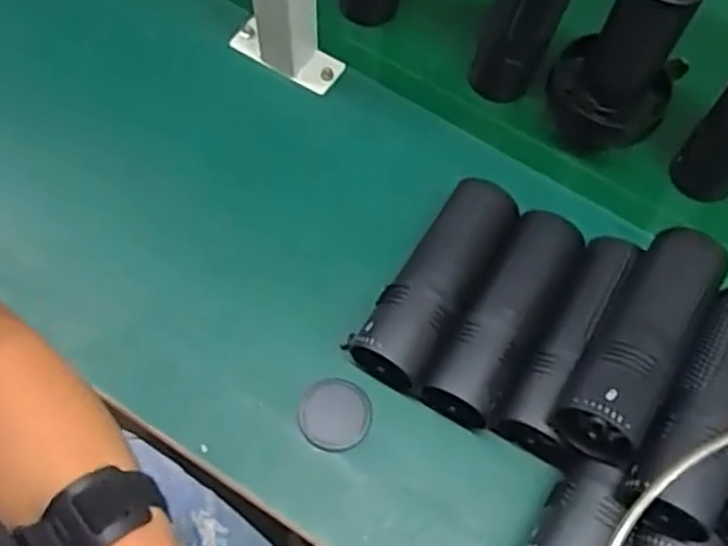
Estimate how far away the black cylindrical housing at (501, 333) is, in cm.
55.4
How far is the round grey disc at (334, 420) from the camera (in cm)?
54.3
